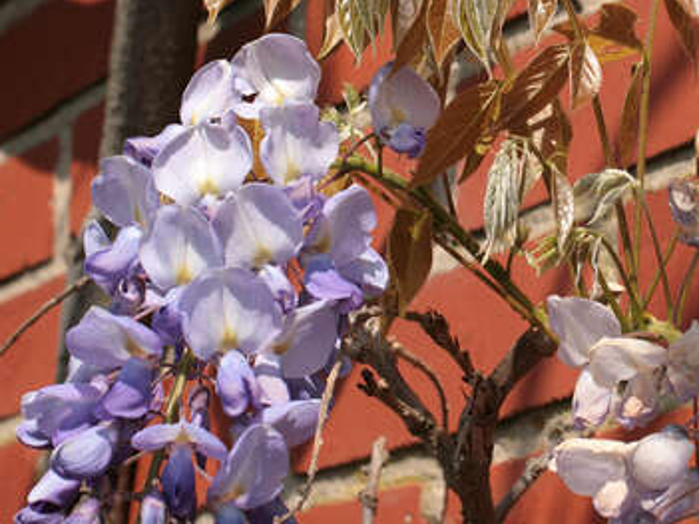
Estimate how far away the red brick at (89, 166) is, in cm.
144.4
